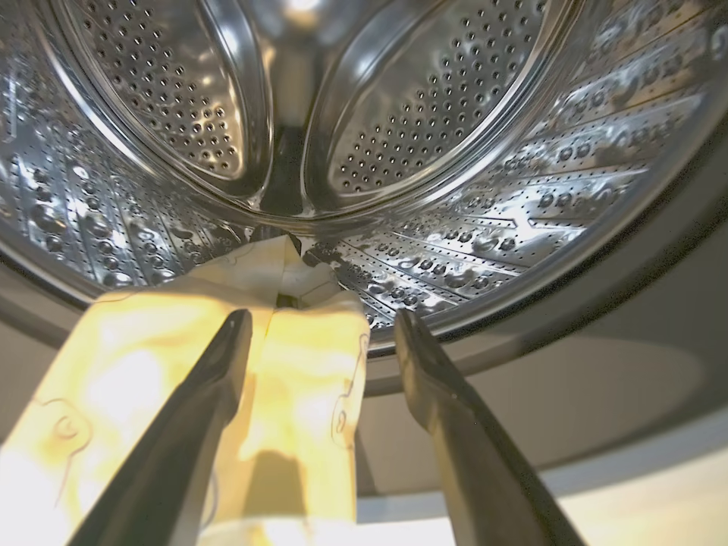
checking depth order, the spot at pixel (323, 54) or the spot at pixel (17, 389) nearer the camera? Answer: The spot at pixel (17, 389)
When you look at this picture and think about how far things are from the camera, which would you say is nearer, the spot at pixel (634, 202) or the spot at pixel (344, 67)? Answer: The spot at pixel (634, 202)
distance the spot at pixel (323, 54) and the spot at pixel (634, 202) Answer: 0.32 m
What distance separates the spot at pixel (337, 59) from the camera? Answer: 0.36 m
Please report the distance between the lens and the spot at pixel (554, 453). Answer: 0.13 m
